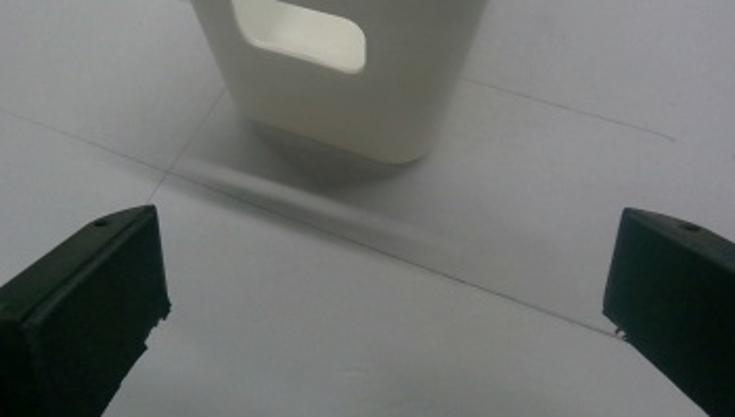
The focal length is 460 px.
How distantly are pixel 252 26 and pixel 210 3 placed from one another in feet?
0.046

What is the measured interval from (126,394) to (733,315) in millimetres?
158

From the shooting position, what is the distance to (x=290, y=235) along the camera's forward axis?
171mm

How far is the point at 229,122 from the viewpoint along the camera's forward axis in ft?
0.634

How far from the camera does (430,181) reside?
0.601 feet

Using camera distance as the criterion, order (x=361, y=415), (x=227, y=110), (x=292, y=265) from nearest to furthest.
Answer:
1. (x=361, y=415)
2. (x=292, y=265)
3. (x=227, y=110)

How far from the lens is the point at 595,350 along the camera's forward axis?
0.156 m

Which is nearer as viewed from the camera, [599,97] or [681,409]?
[681,409]

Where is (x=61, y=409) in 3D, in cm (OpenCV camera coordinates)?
(-4.1, 2.7, 5.9)

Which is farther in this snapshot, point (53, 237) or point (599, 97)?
point (599, 97)

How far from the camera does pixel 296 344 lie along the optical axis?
15.3 centimetres

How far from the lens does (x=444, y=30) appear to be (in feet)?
0.373

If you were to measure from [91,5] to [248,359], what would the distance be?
202mm

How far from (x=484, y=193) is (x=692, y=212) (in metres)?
0.079

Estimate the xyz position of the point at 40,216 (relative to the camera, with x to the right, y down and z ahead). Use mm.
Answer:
(-129, 3, 171)

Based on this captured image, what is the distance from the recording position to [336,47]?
0.211m

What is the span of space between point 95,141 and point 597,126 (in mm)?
215

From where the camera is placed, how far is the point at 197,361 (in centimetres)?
15.0

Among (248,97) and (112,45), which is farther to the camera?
(112,45)

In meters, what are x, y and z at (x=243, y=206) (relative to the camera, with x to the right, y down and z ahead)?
(-0.048, -0.001, 0.175)

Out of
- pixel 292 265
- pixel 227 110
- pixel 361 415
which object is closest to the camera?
pixel 361 415

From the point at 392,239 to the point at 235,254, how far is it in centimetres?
5.9

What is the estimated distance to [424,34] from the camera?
115mm
